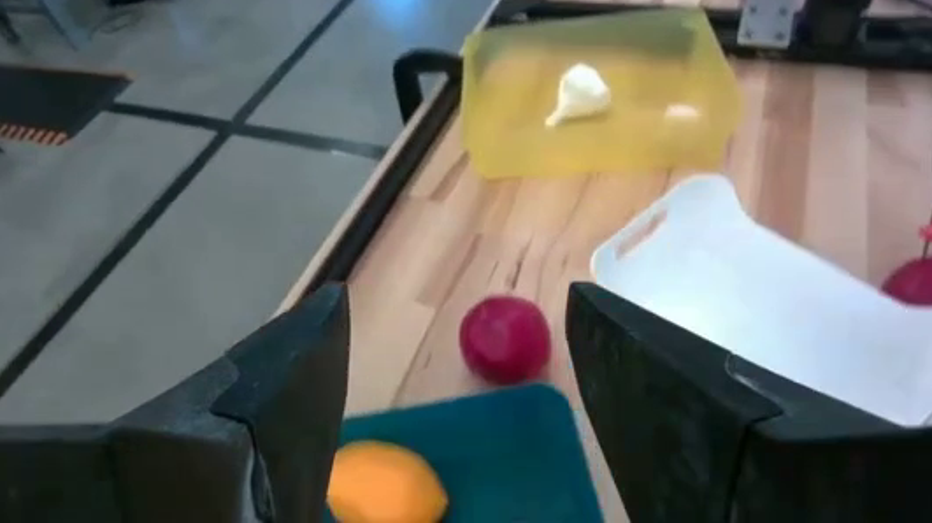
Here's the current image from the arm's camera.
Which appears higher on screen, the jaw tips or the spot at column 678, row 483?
the jaw tips
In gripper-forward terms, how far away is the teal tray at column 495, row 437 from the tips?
9 inches
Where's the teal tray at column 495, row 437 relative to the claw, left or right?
right
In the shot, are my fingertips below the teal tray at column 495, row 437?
no
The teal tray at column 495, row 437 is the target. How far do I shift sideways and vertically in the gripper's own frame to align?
right by 2 inches, down by 9 inches
